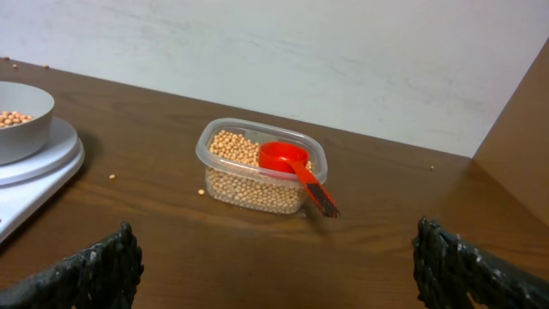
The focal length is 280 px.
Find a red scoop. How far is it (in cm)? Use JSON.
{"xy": [286, 160], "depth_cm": 32.9}
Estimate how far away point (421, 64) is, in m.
0.583
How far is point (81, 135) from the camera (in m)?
0.409
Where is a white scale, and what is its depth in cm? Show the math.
Position in the image: (33, 177)
Endpoints: (15, 162), (48, 197)
Size in the image = √((48 − 15)² + (197 − 162)²) = 48 px
Actual size ≈ 4.5 cm
Depth = focal length × actual size ÷ size in the image = 280 × 4.5 ÷ 48 = 26.2 cm
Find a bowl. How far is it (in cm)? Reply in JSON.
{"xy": [23, 136], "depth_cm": 26.1}
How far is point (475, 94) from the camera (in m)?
0.619
